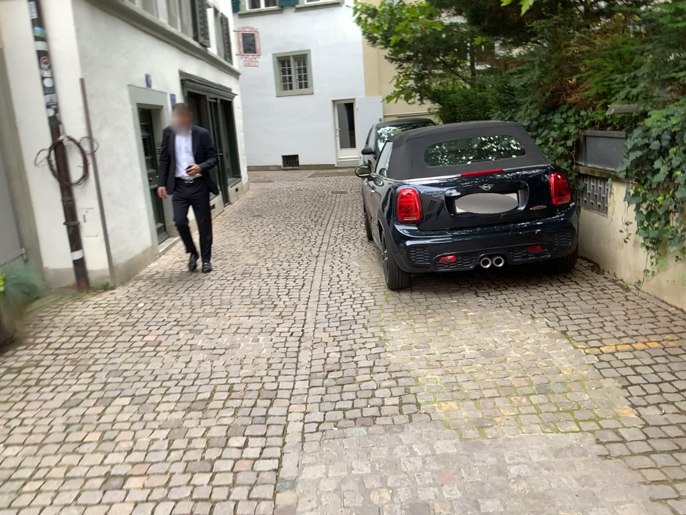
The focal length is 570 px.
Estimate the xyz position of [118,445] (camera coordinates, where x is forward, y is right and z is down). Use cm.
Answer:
(286, -110, 94)

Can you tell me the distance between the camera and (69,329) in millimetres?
4664

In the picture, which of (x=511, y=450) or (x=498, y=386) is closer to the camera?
(x=511, y=450)

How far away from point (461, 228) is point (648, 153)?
143cm

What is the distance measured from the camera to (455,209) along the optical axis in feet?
15.2

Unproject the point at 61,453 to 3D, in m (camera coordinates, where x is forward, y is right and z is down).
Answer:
(2.82, -1.37, 0.97)

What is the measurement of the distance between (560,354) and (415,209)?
67.6 inches

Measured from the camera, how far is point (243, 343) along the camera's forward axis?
4.12 metres

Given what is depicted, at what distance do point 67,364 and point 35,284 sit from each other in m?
0.95

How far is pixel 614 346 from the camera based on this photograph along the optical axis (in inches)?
135

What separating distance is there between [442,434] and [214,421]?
1206mm

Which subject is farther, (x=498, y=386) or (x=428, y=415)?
(x=498, y=386)

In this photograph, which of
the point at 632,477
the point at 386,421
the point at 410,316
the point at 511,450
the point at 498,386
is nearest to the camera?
the point at 632,477

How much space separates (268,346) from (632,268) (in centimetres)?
293

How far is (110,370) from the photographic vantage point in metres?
3.81

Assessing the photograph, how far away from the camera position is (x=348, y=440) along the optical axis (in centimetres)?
275

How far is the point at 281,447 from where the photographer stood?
274 cm

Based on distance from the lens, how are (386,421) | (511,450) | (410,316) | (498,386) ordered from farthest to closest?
1. (410,316)
2. (498,386)
3. (386,421)
4. (511,450)

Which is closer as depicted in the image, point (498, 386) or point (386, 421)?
point (386, 421)

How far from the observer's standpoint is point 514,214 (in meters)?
4.72

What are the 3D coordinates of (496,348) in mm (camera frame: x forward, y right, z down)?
(3586, 999, 573)

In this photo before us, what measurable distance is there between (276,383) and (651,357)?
2.17 metres

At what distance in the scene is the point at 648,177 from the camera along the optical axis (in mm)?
4004
